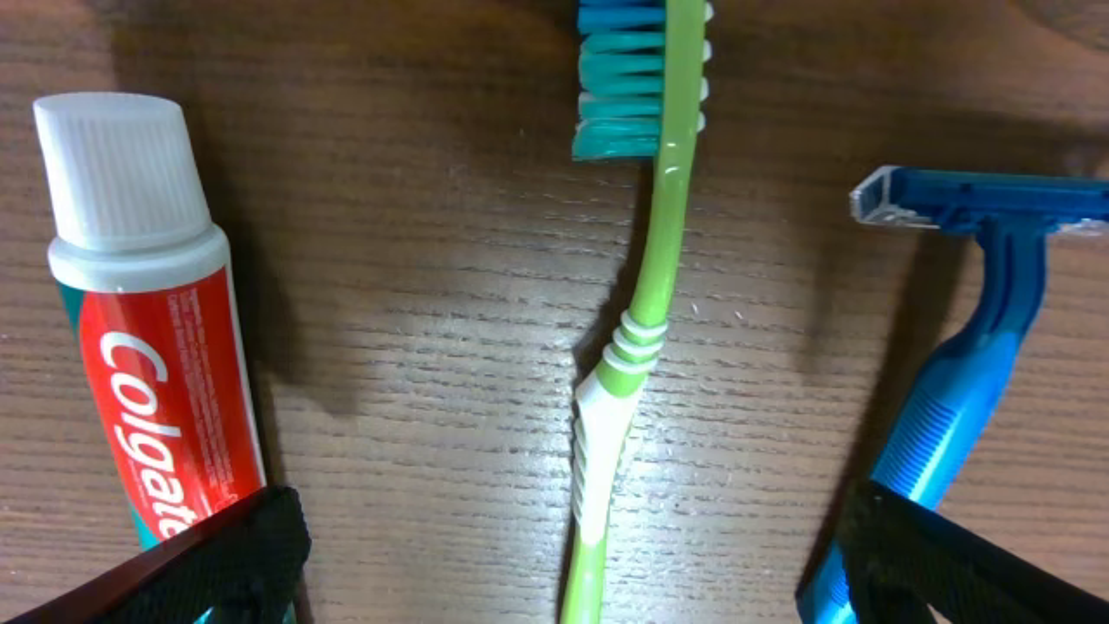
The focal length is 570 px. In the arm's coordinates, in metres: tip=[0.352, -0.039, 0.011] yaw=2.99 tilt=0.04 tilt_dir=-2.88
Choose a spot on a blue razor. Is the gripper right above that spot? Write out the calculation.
Blue razor: at (1011, 208)
Where the gripper would land: (550, 432)
Error right in the image ≈ 0.069 m
Error up in the image ≈ 0.050 m
Image right, in the arm's axes = (cos(yaw), sin(yaw)) = (cos(2.99), sin(2.99)) = (-0.989, 0.151)
Image up, in the arm's axes = (-sin(yaw), cos(yaw)) = (-0.151, -0.989)
Move = error right · image right + error up · image up = 0.069 · (-0.989, 0.151) + 0.050 · (-0.151, -0.989) = (-0.076, -0.039) m
Target = tip + move = (0.352, -0.039) + (-0.076, -0.039) = (0.276, -0.078) m
Length of the move = √((-0.076)² + (-0.039)²) = 0.085 m
Lined up (within 0.02 m)? 0.085 ≥ 0.02, so no
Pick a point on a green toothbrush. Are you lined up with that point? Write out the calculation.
Green toothbrush: at (645, 49)
Where the gripper would land: (550, 432)
Error right in the image ≈ 0.012 m
Error up in the image ≈ 0.071 m
Image right, in the arm's axes = (cos(yaw), sin(yaw)) = (cos(2.99), sin(2.99)) = (-0.989, 0.151)
Image up, in the arm's axes = (-sin(yaw), cos(yaw)) = (-0.151, -0.989)
Move = error right · image right + error up · image up = 0.012 · (-0.989, 0.151) + 0.071 · (-0.151, -0.989) = (-0.023, -0.068) m
Target = tip + move = (0.352, -0.039) + (-0.023, -0.068) = (0.329, -0.107) m
Length of the move = √((-0.023)² + (-0.068)²) = 0.072 m
Lined up (within 0.02 m)? 0.072 ≥ 0.02, so no
